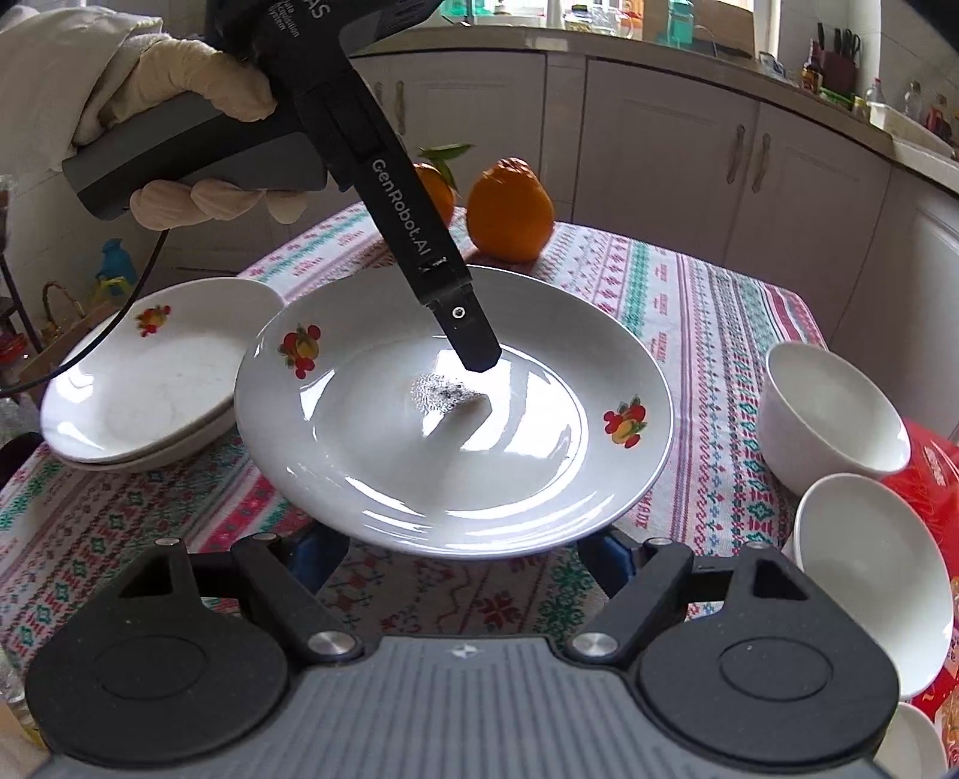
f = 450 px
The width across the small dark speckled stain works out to 2.2 cm.
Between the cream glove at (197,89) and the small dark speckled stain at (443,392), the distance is 16.5 cm.
